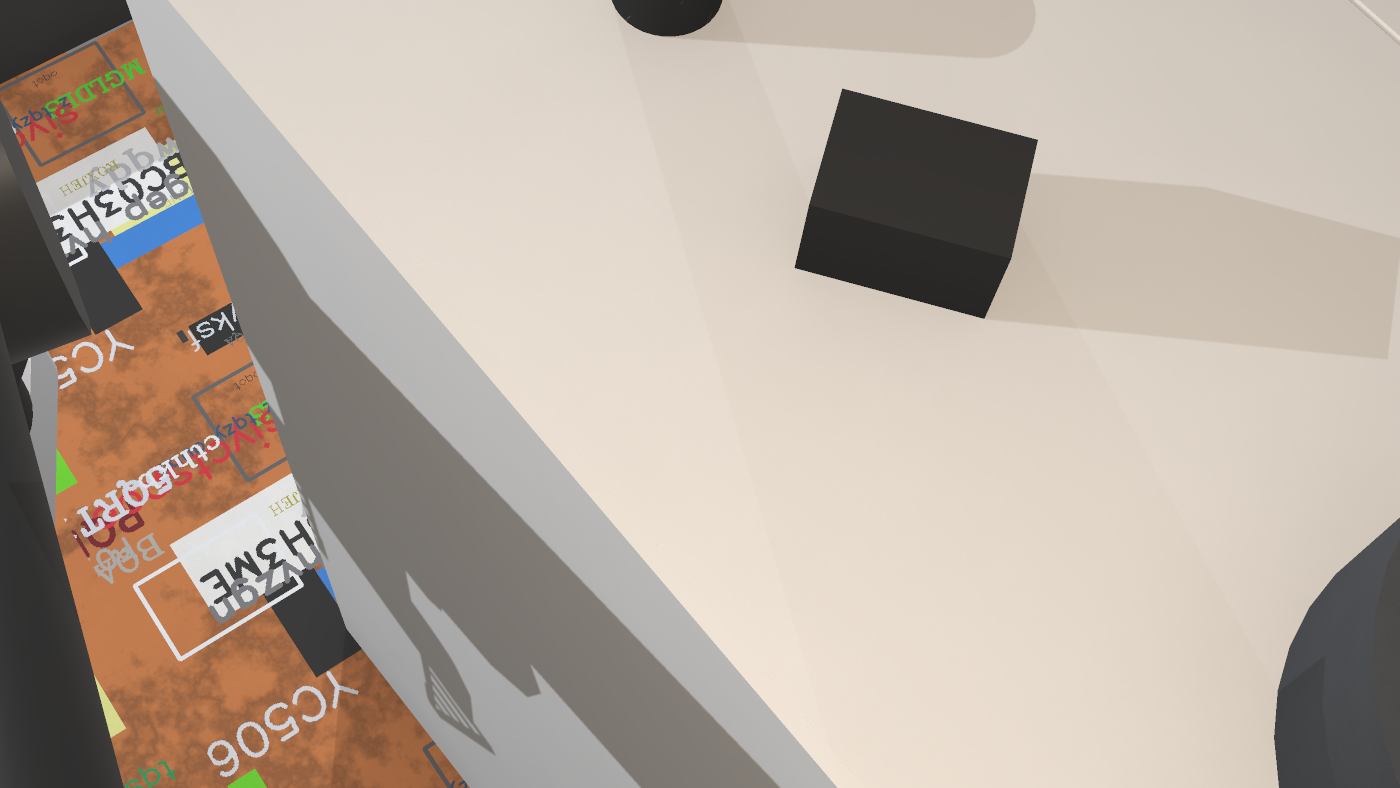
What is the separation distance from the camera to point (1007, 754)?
0.351 m

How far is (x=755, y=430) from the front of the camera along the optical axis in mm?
376

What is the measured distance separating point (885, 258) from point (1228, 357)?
7.7 centimetres

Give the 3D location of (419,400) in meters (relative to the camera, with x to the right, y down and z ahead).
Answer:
(-0.068, 0.002, 0.446)

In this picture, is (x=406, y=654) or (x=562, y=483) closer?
(x=562, y=483)

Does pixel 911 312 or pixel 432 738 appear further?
pixel 432 738

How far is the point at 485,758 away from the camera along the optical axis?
0.755m

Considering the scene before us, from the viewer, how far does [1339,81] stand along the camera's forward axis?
16.66 inches

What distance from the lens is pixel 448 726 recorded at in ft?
2.604

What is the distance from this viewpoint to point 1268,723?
35.7cm

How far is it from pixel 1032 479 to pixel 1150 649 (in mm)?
41

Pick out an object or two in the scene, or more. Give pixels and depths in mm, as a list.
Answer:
- block [916, 204]: 371 mm

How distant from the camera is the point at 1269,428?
384 millimetres

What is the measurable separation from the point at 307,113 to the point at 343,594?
0.452 meters

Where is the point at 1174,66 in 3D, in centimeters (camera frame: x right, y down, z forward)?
(10.9, -7.5, 42.2)

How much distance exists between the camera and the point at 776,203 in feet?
1.311

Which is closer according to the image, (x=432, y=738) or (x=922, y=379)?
(x=922, y=379)

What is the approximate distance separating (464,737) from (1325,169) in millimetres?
472
